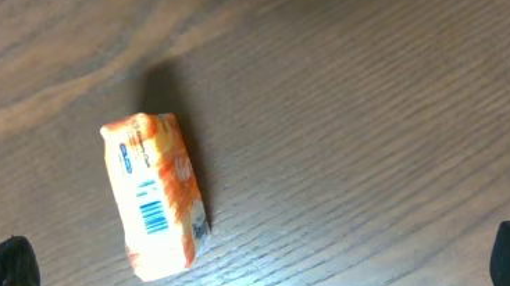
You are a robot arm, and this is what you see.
Tell me the sideways distance I'd have to cover to line up with the small orange tissue pack.

Left by 4.5cm

Would the hand remain short of the small orange tissue pack following a 20cm forward move along its axis? Write 1 for yes and 0 for no.

0

